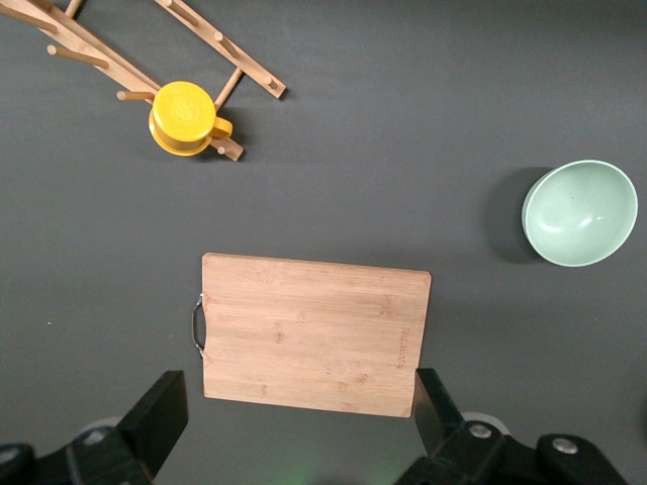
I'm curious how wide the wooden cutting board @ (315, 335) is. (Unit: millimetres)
325 mm
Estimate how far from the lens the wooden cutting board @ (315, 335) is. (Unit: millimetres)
588 mm
